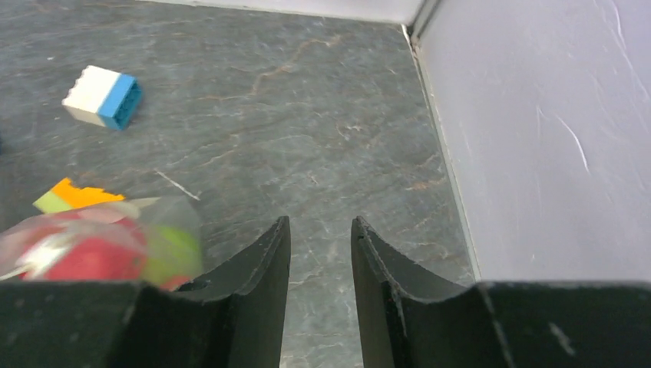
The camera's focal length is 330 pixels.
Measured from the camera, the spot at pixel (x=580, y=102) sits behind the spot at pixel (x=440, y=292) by 0.26m.
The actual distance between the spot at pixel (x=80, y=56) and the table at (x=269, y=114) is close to 0.27m.
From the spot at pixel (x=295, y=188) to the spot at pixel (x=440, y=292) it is 0.37m.
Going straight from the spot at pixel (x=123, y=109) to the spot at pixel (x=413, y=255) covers 0.41m.
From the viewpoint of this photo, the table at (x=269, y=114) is 0.47m away.
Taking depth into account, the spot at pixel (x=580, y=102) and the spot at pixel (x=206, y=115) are 0.43m apart.
